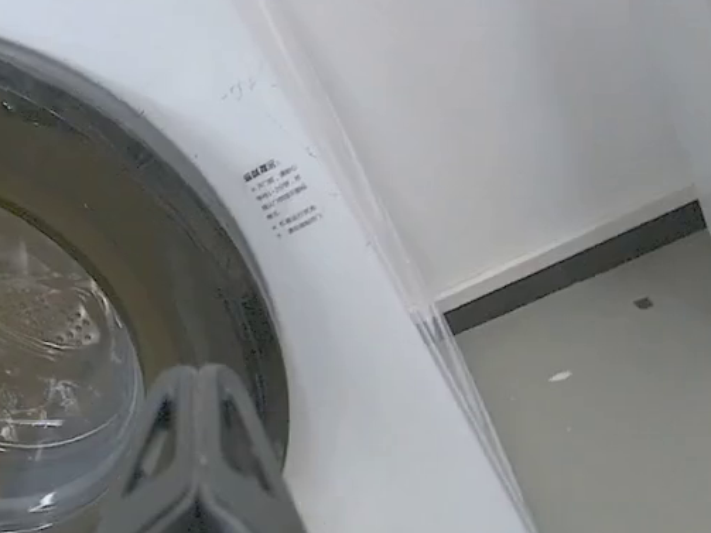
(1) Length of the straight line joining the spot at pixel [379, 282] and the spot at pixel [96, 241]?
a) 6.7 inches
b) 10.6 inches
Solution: a) 6.7 inches
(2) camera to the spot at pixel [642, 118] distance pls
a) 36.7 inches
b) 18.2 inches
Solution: a) 36.7 inches
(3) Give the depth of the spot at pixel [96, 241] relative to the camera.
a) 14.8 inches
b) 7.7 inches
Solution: a) 14.8 inches
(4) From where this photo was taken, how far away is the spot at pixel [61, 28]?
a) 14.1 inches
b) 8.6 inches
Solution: a) 14.1 inches
